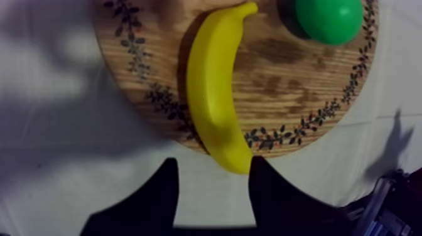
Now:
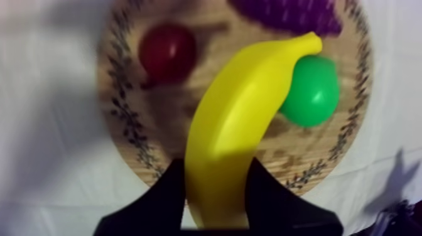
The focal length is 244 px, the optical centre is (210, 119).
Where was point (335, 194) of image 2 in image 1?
[342, 148]
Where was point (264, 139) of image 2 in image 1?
[279, 64]
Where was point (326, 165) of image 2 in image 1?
[339, 106]
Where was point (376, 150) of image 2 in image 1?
[379, 104]
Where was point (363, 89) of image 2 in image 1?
[371, 31]
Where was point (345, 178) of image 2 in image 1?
[352, 130]
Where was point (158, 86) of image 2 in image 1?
out of view
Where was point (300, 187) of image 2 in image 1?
[315, 129]
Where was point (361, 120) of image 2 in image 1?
[370, 63]
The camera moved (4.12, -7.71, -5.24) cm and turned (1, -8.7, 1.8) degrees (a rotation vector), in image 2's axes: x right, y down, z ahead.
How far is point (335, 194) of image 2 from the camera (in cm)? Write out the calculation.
Same point in image 1: (342, 148)
Lens distortion: too large to triangulate
Depth ≈ 32.9 cm
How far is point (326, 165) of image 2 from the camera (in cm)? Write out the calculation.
Same point in image 1: (339, 106)
Lens distortion: too large to triangulate
Depth ≈ 29.1 cm
